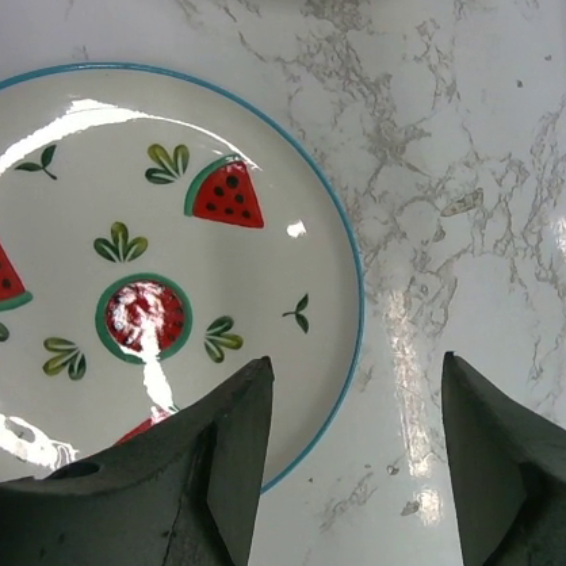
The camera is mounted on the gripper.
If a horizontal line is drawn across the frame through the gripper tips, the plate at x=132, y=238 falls above it.
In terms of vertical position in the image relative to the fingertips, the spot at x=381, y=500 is further down.
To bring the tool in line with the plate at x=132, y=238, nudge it left.
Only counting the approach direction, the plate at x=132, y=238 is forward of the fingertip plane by 9.7 cm.
